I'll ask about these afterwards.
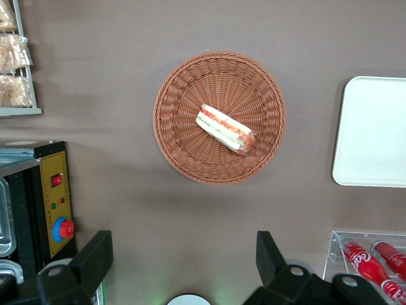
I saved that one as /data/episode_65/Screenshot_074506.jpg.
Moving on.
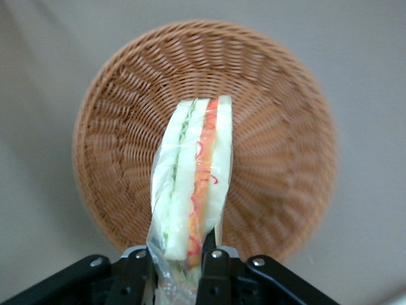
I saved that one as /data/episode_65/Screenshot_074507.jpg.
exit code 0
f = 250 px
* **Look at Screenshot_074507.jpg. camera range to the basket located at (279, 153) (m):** 0.295
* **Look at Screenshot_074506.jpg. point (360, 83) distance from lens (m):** 0.576
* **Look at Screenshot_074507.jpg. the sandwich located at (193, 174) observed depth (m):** 0.142
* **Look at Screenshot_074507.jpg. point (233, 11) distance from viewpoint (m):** 0.296
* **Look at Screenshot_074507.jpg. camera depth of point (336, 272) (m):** 0.315
